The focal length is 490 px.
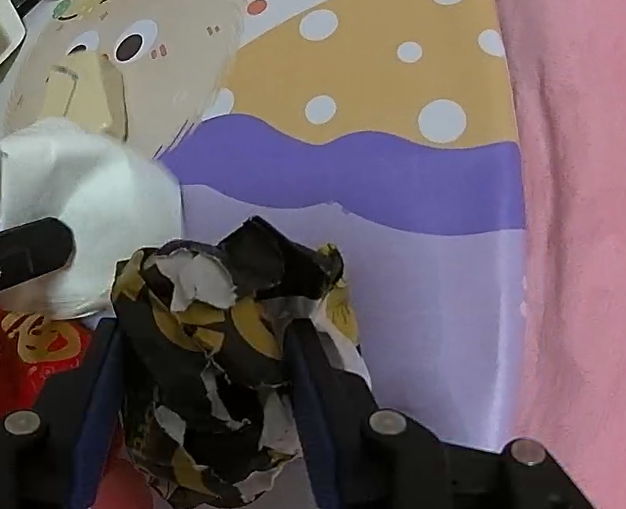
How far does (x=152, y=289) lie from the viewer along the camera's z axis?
0.11 m

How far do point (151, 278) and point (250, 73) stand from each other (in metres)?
0.12

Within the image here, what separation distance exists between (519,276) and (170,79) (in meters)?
0.18

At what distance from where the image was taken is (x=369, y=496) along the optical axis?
71 millimetres

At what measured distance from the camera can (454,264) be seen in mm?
152

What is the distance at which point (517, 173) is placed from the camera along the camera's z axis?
152 millimetres

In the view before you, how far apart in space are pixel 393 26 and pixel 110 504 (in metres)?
0.23

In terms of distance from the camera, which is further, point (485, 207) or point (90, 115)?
point (90, 115)

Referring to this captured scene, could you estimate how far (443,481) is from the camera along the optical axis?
0.07 m

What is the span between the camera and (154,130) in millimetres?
210

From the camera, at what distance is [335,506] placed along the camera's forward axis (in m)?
0.07

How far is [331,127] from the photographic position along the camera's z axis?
180 millimetres

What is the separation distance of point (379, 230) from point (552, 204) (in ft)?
0.56

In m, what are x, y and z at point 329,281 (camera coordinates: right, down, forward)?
(0.004, 0.007, 0.127)

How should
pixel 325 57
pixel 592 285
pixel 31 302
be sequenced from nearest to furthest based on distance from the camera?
pixel 31 302
pixel 325 57
pixel 592 285

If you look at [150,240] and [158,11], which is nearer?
[150,240]

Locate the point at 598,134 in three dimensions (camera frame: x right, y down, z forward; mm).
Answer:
(189, -69, 270)

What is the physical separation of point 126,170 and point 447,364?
12.2 centimetres

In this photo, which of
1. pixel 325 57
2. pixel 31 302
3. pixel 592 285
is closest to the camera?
pixel 31 302

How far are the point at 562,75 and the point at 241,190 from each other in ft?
0.80

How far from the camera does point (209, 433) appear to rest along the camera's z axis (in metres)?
0.10

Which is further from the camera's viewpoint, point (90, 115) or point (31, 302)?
point (90, 115)

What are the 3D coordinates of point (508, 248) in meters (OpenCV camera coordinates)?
(0.063, 0.000, 0.148)
